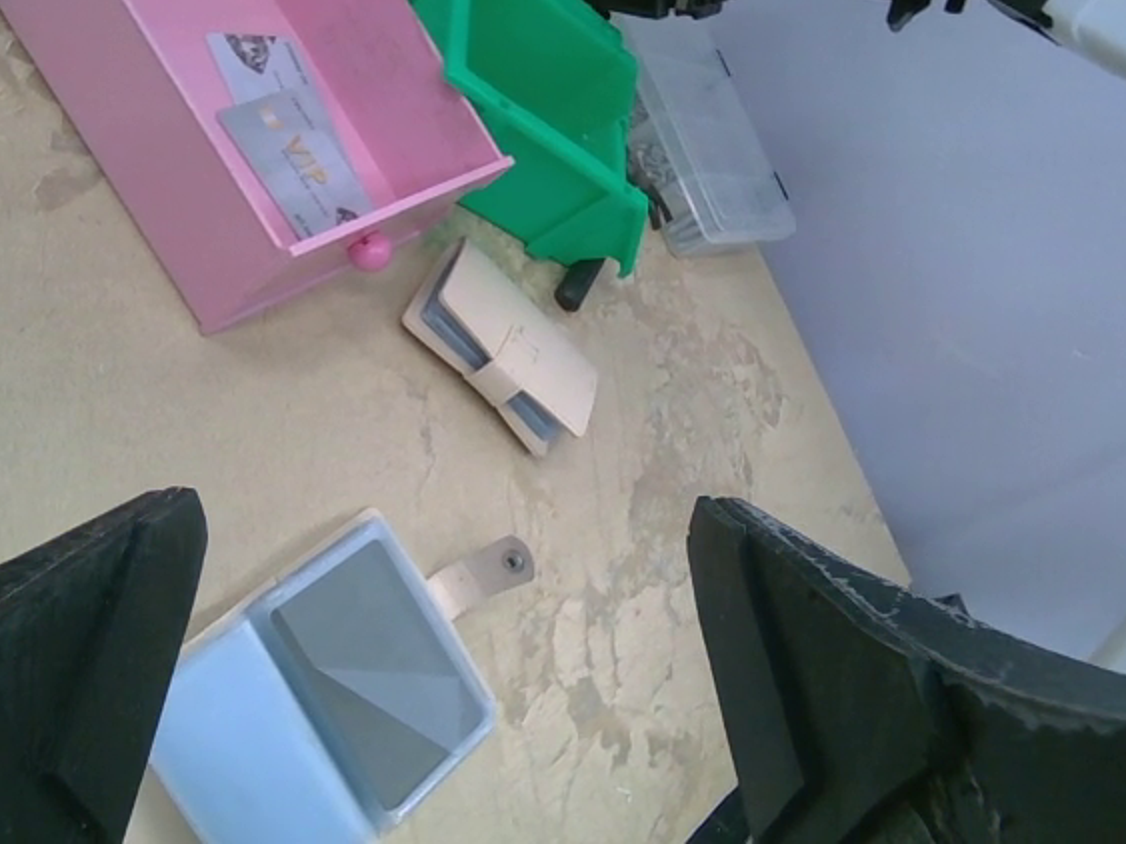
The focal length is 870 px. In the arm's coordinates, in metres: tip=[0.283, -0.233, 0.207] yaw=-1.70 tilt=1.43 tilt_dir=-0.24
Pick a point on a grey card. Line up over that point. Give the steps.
Grey card: at (279, 125)
Where the gripper would land: (83, 691)
Gap right in the image ≈ 0.024 m
Gap up in the image ≈ 0.263 m
Image right, in the arm's axes = (cos(yaw), sin(yaw)) = (cos(-1.70), sin(-1.70)) = (-0.129, -0.992)
Image up, in the arm's axes = (-sin(yaw), cos(yaw)) = (0.992, -0.129)
Move = gap right × image right + gap up × image up = 0.024 × (-0.129, -0.992) + 0.263 × (0.992, -0.129) = (0.258, -0.058) m
Target = tip + move = (0.283, -0.233) + (0.258, -0.058) = (0.541, -0.291) m
Length of the move = √(0.258² + (-0.058)²) = 0.264 m
Lined up before the move (within 0.02 m)? 0.264 ≥ 0.02, so no
